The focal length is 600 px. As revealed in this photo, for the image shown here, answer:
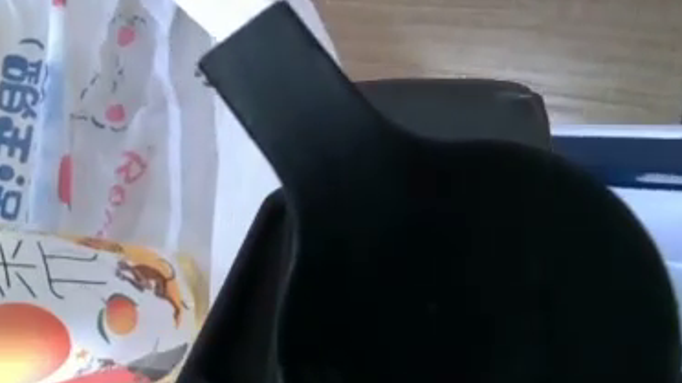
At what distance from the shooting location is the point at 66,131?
337 mm

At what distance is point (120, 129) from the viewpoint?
1.119ft

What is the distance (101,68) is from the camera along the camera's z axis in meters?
0.349

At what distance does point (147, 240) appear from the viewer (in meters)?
0.314

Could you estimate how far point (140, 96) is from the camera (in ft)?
1.126

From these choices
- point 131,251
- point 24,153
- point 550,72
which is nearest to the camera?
point 550,72

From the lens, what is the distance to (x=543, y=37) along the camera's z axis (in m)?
0.228

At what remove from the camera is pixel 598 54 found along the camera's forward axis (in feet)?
0.706

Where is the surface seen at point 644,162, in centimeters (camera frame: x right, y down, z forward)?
(7.6, -0.7, 15.1)

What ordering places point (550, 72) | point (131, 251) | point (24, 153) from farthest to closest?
point (24, 153) → point (131, 251) → point (550, 72)

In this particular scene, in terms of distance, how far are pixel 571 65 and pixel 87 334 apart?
0.690ft

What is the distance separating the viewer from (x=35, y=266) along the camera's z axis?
228mm

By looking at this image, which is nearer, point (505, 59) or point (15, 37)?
point (505, 59)

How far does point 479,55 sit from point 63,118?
0.230 m

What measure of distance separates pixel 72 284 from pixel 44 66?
158 mm

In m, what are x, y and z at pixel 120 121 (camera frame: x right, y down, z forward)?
(-0.125, -0.039, 0.343)

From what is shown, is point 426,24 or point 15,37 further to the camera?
point 15,37

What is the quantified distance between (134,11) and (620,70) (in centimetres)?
26.2

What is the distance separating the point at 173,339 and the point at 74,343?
50 mm

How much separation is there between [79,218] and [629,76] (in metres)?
0.274

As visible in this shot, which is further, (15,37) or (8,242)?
(15,37)

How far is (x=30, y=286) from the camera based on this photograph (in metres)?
0.221

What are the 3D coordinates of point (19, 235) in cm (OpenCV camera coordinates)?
(-12.7, 1.7, 23.6)
